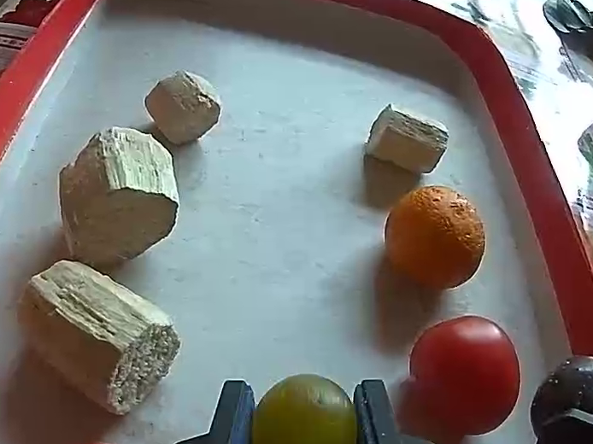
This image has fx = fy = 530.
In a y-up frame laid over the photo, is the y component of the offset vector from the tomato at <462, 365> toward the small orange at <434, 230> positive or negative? positive
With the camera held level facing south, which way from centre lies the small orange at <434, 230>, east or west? west
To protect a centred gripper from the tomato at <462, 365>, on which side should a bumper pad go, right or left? right
